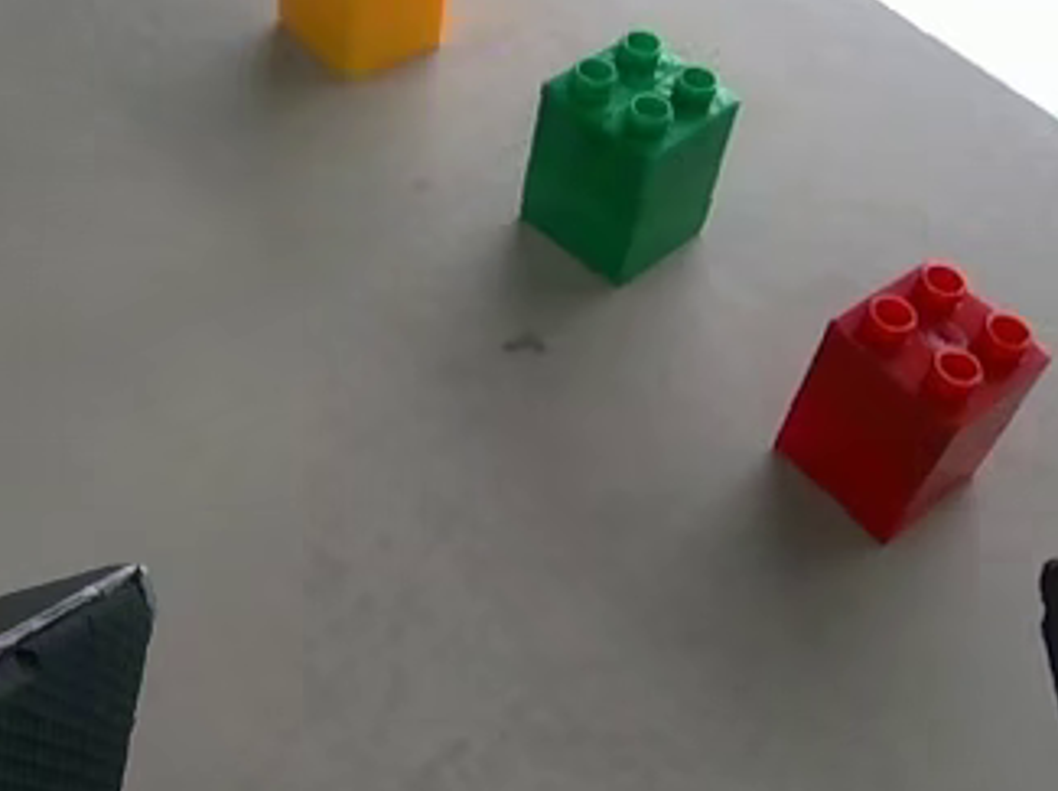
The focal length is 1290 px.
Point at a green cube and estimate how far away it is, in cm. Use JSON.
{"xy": [629, 141], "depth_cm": 25.8}
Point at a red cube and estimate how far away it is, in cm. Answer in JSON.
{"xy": [919, 375], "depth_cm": 22.3}
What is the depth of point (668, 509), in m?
0.247
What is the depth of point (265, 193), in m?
0.293
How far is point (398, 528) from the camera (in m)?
0.239
